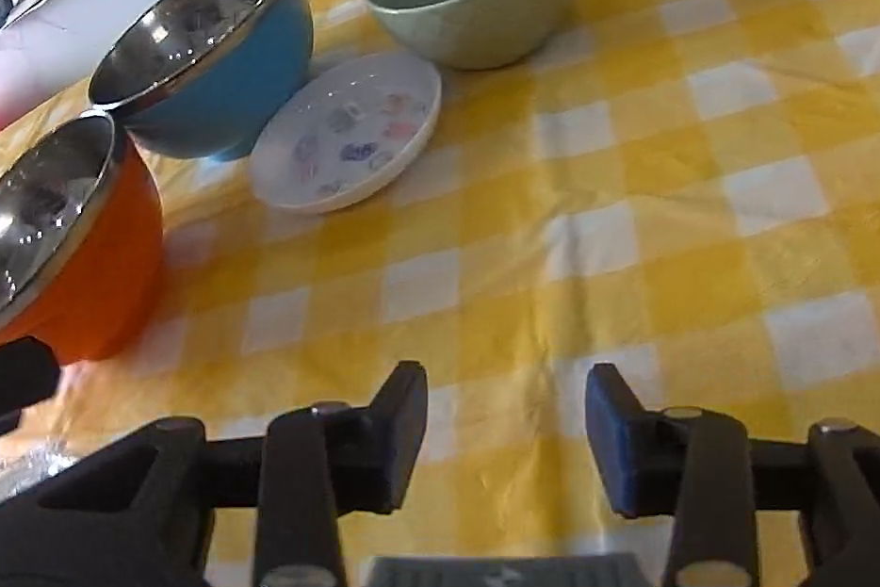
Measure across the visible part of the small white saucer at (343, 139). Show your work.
Physical size: about 9.7 cm
Opposite edges: (264, 201), (432, 66)
Size in pixels = sqrt((432 - 264)^2 + (201 - 66)^2) = 216 px
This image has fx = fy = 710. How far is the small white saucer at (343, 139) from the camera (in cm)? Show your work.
Distance from the camera = focal length * physical size / size in pixels = 710 * 9.7 / 216 = 31.9 cm
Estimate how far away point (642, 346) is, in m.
0.205
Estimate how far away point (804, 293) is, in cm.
19.5
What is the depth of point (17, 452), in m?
0.267
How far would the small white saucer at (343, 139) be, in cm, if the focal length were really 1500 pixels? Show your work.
Distance from the camera = focal length * physical size / size in pixels = 1500 * 9.7 / 216 = 67.4 cm
